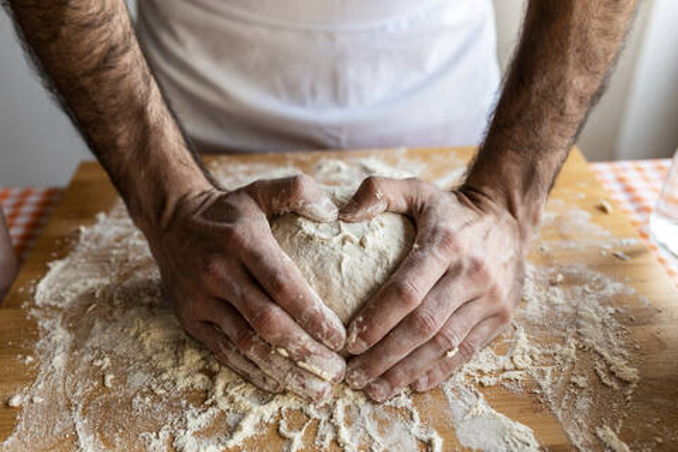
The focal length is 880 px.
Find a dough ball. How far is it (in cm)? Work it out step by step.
Position in the image: (345, 256)
Opposite edges: (283, 249), (403, 257)
Size in the image = √((403 − 283)² + (257 − 249)²) = 120 px
True size ≈ 8.5 cm
Depth = focal length × true size / size in the image = 880 × 8.5 / 120 = 62.3 cm
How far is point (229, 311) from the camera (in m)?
0.61
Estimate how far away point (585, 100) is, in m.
0.69
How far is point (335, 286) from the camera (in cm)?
61.0
